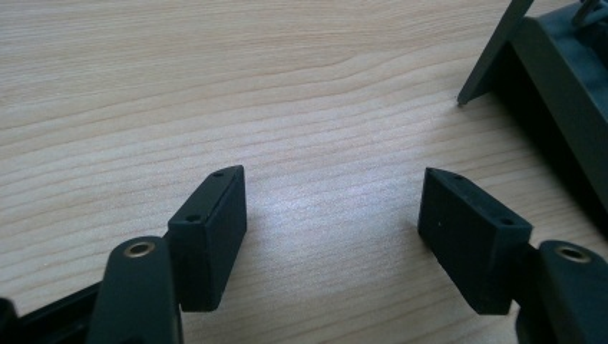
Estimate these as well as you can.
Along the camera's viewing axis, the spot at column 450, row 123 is 13.2 cm out.
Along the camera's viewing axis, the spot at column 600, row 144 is 9.5 cm out.
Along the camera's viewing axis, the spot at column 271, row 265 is 10.3 cm out.
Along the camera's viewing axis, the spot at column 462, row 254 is 7.4 cm out.
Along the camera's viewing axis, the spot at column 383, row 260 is 10.4 cm out.
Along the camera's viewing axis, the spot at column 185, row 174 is 12.0 cm out.
